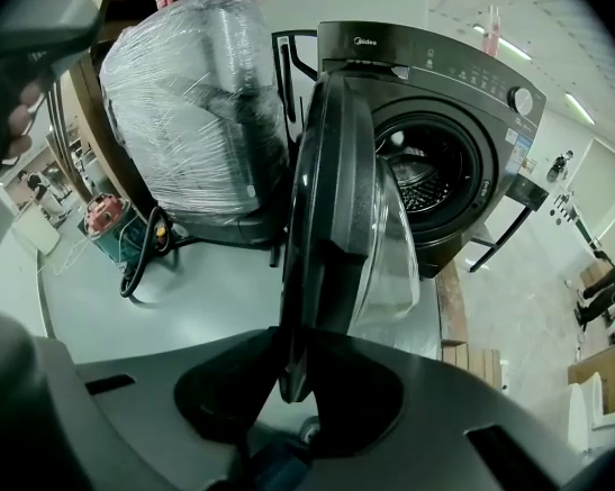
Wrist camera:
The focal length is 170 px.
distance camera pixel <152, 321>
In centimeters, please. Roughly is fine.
62 centimeters
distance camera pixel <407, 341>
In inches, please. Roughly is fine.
24 inches
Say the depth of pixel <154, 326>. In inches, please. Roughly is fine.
24 inches
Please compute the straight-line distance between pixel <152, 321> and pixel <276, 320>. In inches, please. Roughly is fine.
26 inches
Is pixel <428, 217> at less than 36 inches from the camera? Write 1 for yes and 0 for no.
1
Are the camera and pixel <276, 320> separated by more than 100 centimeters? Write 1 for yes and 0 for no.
0
